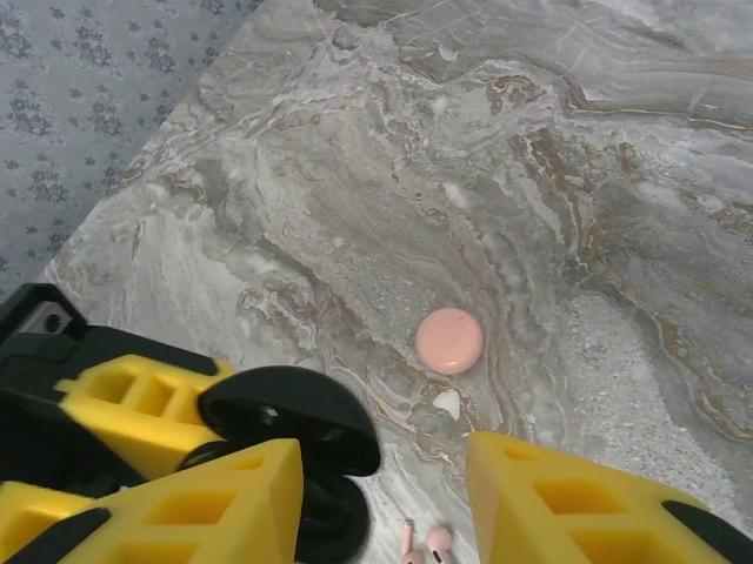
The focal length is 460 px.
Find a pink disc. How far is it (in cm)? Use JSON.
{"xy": [451, 335], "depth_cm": 33.0}
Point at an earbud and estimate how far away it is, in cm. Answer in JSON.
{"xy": [440, 537], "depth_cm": 29.1}
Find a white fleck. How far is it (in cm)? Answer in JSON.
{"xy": [448, 400], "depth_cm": 33.2}
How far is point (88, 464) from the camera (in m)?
0.139
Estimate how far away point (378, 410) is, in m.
0.348
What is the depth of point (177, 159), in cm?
57.1
